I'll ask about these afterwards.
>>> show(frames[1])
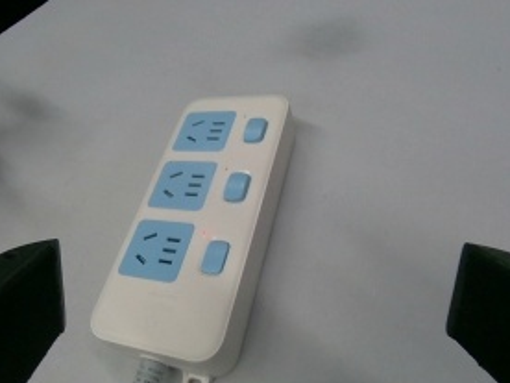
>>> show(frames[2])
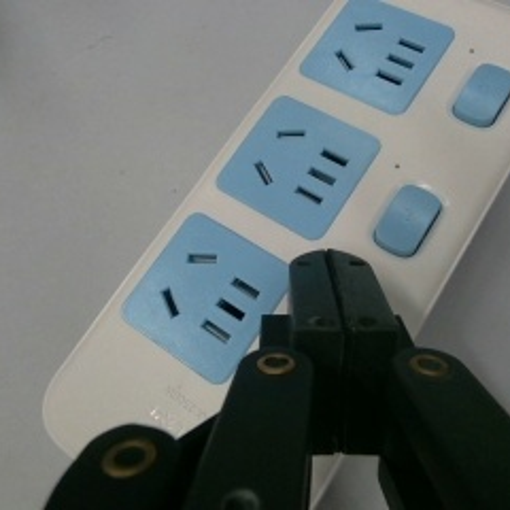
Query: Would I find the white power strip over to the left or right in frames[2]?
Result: Right
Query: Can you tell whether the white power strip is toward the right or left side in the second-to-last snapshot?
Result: Left
